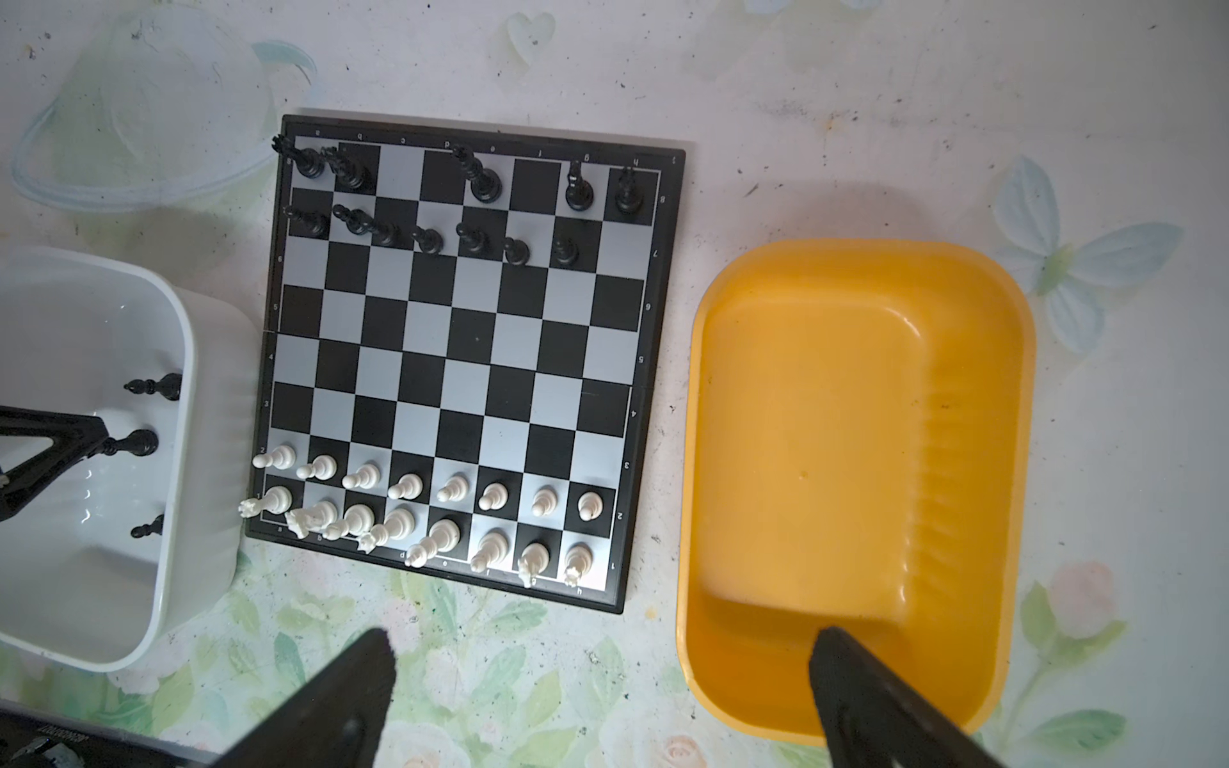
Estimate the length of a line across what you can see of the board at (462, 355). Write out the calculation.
Physical size ≈ 27.8 cm
Endpoints: (265, 329), (652, 381)
Size in pixels = √((652 − 265)² + (381 − 329)²) = 390 px
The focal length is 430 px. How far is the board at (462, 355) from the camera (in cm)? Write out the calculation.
Depth = focal length × physical size ÷ size in pixels = 430 × 27.8 ÷ 390 = 30.7 cm
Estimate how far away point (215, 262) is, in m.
0.330
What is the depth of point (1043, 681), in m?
0.274
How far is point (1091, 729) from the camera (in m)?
0.272
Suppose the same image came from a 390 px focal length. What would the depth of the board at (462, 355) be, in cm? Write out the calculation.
Depth = focal length × physical size ÷ size in pixels = 390 × 27.8 ÷ 390 = 27.8 cm
